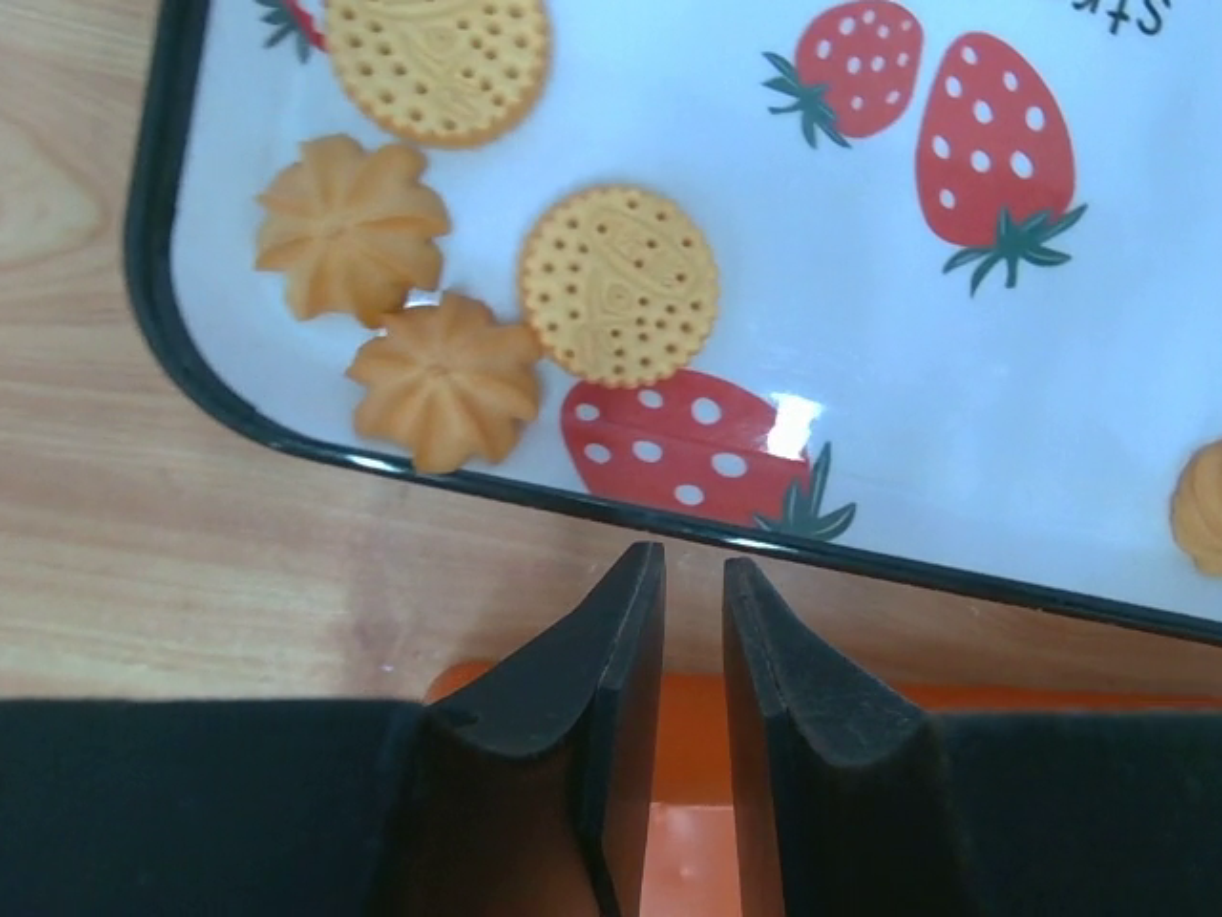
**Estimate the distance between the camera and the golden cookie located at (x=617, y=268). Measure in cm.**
19.6

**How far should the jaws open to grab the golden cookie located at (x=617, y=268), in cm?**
4.6

